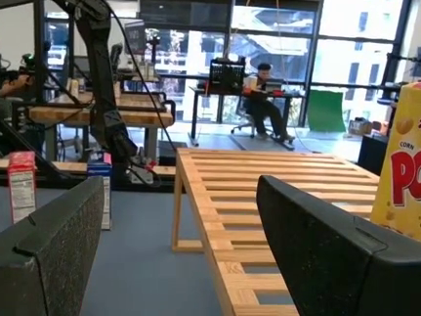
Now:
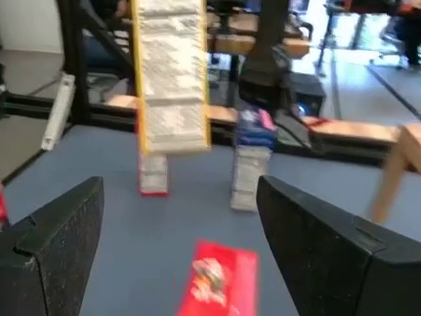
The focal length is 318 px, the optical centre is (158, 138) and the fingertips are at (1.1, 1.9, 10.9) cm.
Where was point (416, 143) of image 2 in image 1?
[181, 165]
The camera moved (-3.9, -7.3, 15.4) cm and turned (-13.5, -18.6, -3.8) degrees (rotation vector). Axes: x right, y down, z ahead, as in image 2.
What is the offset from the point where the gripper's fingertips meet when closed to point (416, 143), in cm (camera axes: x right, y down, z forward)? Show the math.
Match in image 1: (181, 165)
Lens distortion: small
With the camera's turn undone = (181, 165) rotated by (13.5, 18.6, 3.8) degrees = (293, 93)
Disparity in x = 293 − 416 = -123 px
Pixels from centre = 293 − 158 = 135 px
Depth = (focal length × move right − pixels from centre × move ahead) ÷ disparity = (318 × (-3.9) − 135 × 15.4) ÷ (-123) = (-1240.2 − 2079) ÷ (-123) = -3319.2 ÷ (-123) = 27.0 cm
Right of the camera ≈ 22.3 cm
Down from the camera ≈ 0.4 cm
From the fingertips = (right, down, depth) − fingertips = (22.3, 0.4, 27.0) − (1.1, 1.9, 10.9) = (21.2, -1.5, 16.1) cm
Would the fingertips close on that exact spot? no
